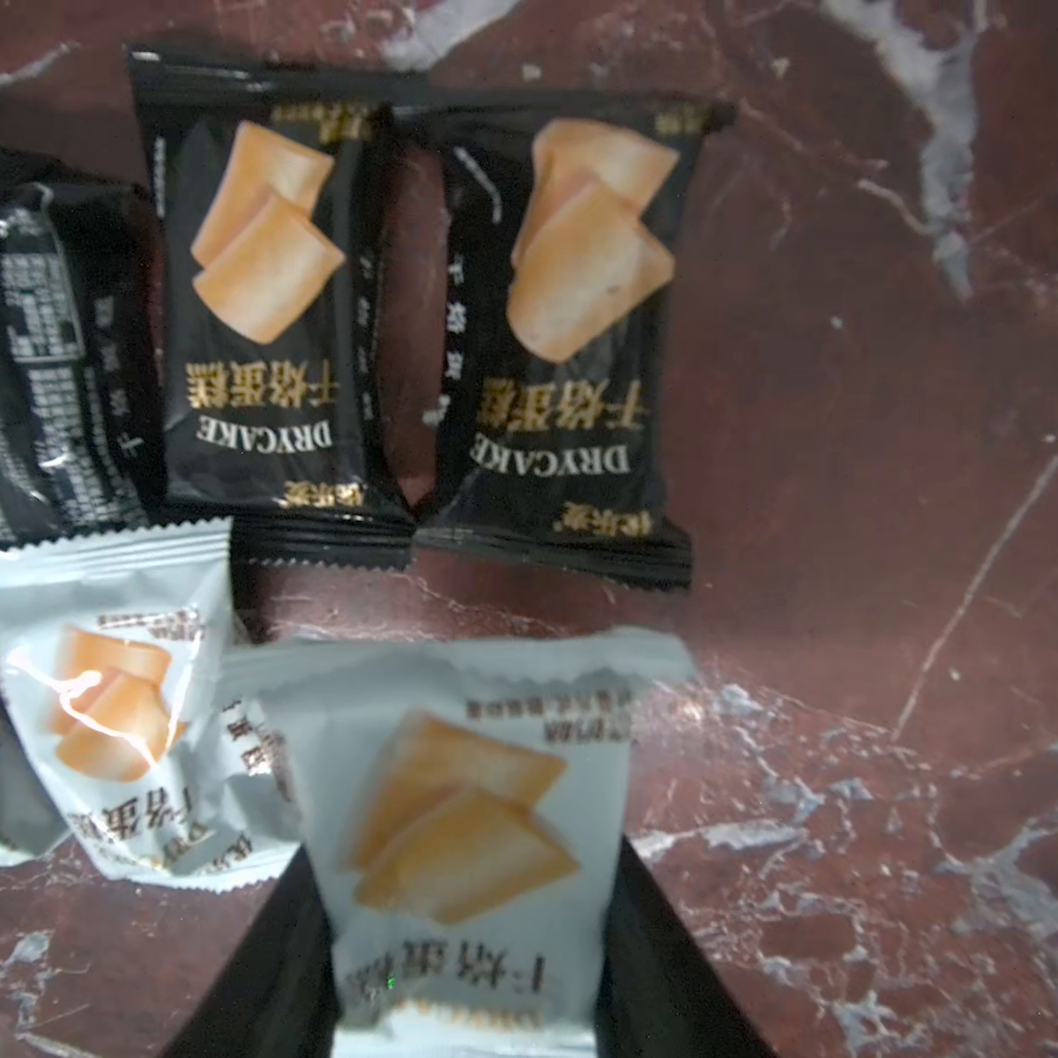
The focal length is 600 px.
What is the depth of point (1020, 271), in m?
0.106
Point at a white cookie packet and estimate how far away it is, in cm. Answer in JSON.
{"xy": [102, 614], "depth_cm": 11.4}
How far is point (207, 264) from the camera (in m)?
0.105
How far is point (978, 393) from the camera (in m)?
0.111
